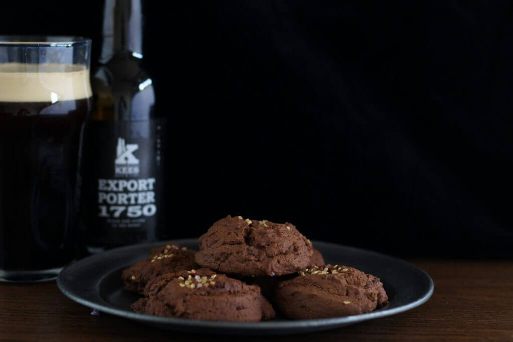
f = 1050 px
Q: Tell me how wide the bottle label is. Measure in centimeters. Return JSON.
A: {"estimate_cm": 6.2}
Q: Which is closest to the camera between the bottle label and the stack of cookie at column 249, row 277? Return JSON.
A: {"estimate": "stack of cookie"}
Q: What's the real length of the dark metal plate, longest dimension, in centimeters? Return JSON.
A: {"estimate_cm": 24.7}
Q: longest dimension the chocolate cookie at column 204, row 298
Measure in centimeters. Return JSON.
A: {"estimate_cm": 8.3}
Q: Estimate how far the bottle label at column 121, row 182 lies from the dark metal plate at column 115, row 300 in the physical scene. Measure in centimeters. Return JSON.
A: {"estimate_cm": 12.9}
Q: How big is the stack of cookie at column 249, row 277 along its longest side, in centimeters? Return JSON.
A: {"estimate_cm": 16.1}
